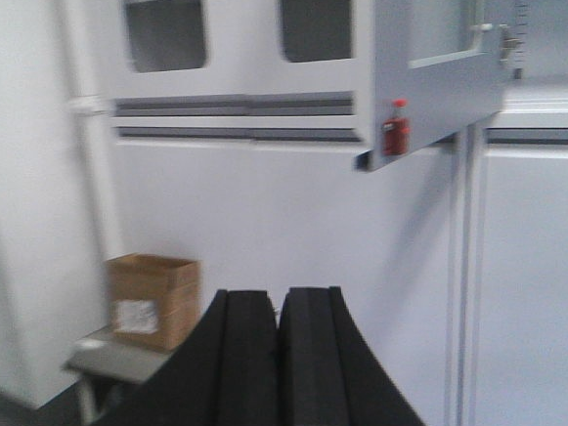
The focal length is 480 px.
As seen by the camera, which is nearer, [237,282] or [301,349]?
[301,349]

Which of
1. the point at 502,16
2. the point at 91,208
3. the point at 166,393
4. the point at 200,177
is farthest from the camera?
the point at 91,208

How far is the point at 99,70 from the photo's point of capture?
1.201m

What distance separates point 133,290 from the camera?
117.2 centimetres

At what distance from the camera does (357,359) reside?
91mm

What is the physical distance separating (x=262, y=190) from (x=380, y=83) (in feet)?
1.963

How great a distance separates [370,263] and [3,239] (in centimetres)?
93.2

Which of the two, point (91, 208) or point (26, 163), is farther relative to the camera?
point (91, 208)

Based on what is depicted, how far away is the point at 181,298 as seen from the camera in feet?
3.792

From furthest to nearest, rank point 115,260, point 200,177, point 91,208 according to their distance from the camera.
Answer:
point 91,208, point 115,260, point 200,177

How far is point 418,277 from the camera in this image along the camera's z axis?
0.917 meters

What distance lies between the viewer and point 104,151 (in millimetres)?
1278

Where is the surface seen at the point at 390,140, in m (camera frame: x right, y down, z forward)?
(0.109, -0.075, 0.493)

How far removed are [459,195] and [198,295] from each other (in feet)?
2.230

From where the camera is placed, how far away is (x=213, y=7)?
98.0cm

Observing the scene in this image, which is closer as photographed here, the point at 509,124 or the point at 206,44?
the point at 509,124

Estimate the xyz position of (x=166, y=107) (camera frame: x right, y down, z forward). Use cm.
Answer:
(-27.5, -24.7, 112.4)

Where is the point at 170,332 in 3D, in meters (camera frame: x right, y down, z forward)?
(-0.265, 0.279, 1.135)

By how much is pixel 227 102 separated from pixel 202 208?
26.8 centimetres

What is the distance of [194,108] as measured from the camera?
42.60 inches

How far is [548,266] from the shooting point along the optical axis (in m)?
0.795

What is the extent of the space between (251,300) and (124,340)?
46.45 inches

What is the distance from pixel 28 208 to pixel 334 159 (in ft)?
2.797
